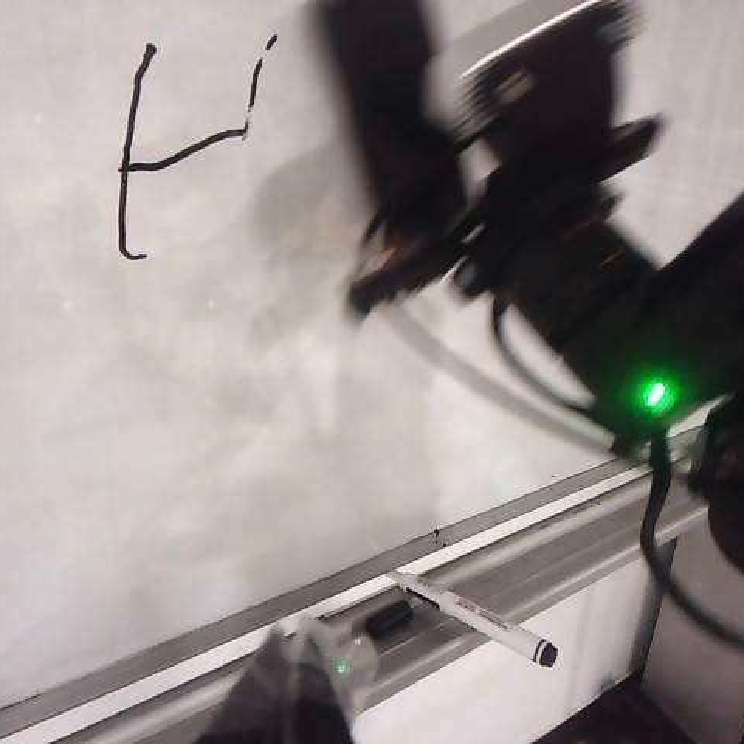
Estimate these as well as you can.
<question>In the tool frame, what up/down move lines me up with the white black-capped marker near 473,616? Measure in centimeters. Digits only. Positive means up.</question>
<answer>-28.9</answer>
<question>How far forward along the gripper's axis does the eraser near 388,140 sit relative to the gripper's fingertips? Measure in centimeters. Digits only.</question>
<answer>27.3</answer>
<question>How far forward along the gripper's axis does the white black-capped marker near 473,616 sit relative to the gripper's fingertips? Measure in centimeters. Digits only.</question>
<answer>26.8</answer>
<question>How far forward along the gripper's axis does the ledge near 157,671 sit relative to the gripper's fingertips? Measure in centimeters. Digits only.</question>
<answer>20.7</answer>
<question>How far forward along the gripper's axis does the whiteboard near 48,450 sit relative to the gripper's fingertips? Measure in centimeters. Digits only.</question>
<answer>20.8</answer>
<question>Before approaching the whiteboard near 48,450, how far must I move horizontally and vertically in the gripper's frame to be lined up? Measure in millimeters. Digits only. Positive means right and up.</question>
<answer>-137, -114</answer>
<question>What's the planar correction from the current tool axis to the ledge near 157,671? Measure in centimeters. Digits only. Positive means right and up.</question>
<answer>-10.6, -26.8</answer>
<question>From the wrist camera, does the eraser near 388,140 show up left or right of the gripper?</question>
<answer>right</answer>
